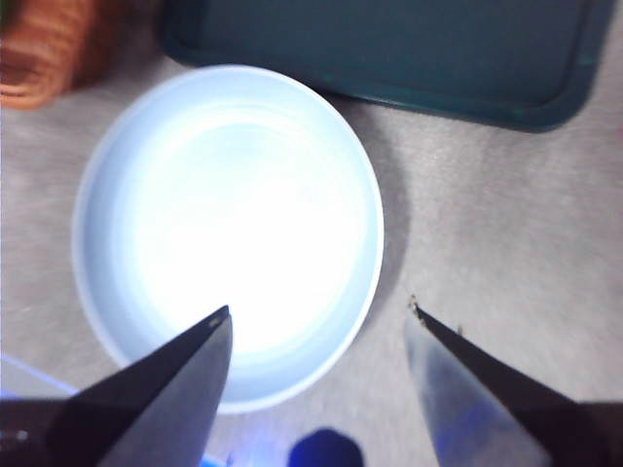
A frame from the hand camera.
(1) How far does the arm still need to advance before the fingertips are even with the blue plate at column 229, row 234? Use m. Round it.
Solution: Still 0.16 m.
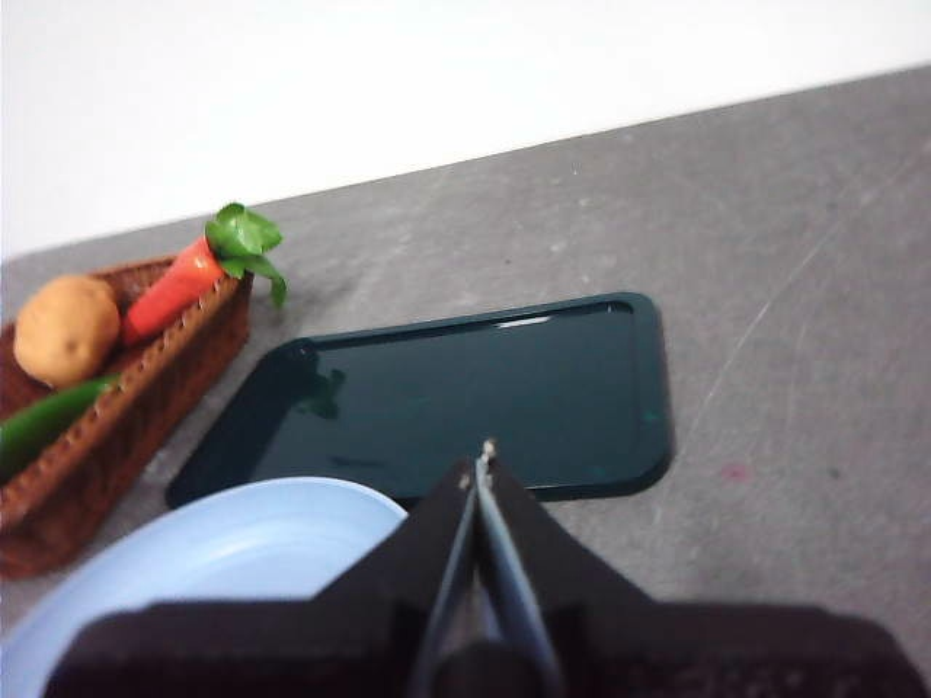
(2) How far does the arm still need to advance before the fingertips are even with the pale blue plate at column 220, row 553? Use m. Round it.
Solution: Still 0.15 m.
